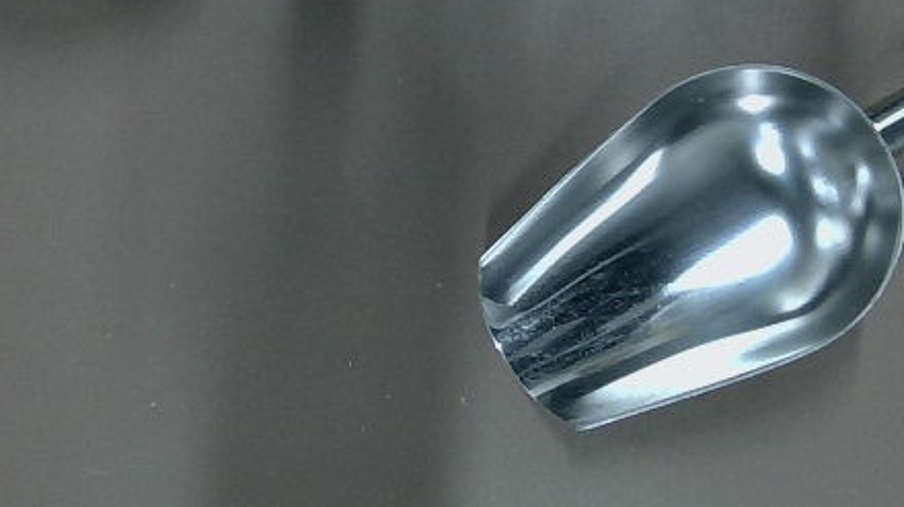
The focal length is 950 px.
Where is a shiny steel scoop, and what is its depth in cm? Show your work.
Location: (728, 232)
Opposite edges: (791, 70), (874, 300)
Size in pixels = sqrt((874 - 791)**2 + (300 - 70)**2) = 245 px
Real size ~ 7.8 cm
Depth = focal length * real size / size in pixels = 950 * 7.8 / 245 = 30.2 cm
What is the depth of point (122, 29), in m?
0.353
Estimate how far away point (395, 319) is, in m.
0.346
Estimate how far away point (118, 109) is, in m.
0.352
